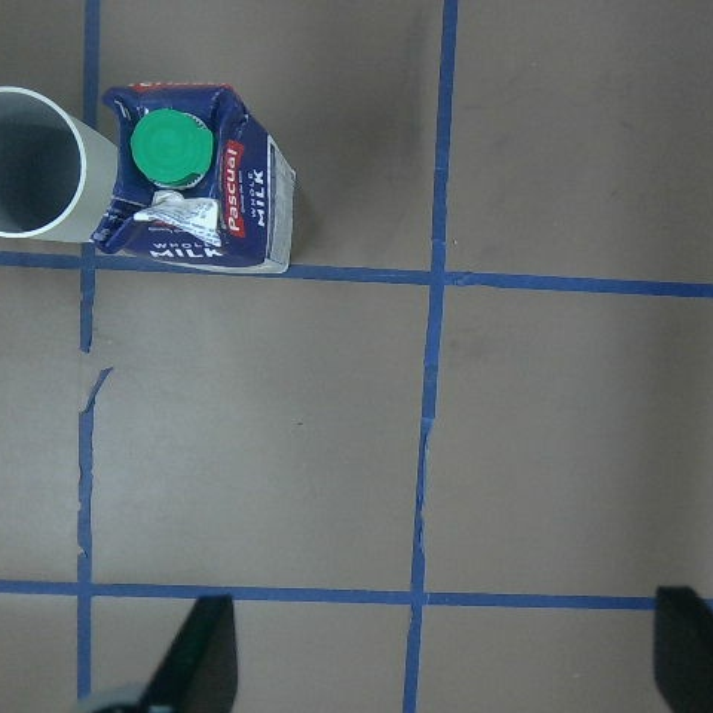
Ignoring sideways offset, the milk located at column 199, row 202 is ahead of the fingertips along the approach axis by 14.9 centimetres.
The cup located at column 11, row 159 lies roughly 43.1 centimetres from the fingertips.
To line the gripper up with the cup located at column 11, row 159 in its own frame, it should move 26.0 centimetres to the left and 15.3 centimetres up.
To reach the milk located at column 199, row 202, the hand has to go left.
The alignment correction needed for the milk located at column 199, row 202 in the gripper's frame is 9.4 centimetres to the left and 10.8 centimetres up.
